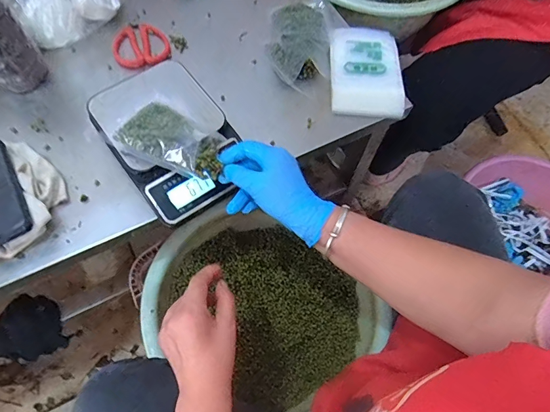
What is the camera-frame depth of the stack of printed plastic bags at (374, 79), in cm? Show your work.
Edge pixels: (369, 28), (369, 116)
Physical span parallel to the image plane: about 13.9 cm
Apparent span = 116 - 28 = 88 px
Focal length: about 380 px
Depth = focal length * physical span / apparent span = 380 * 13.9 / 88 = 60.0 cm
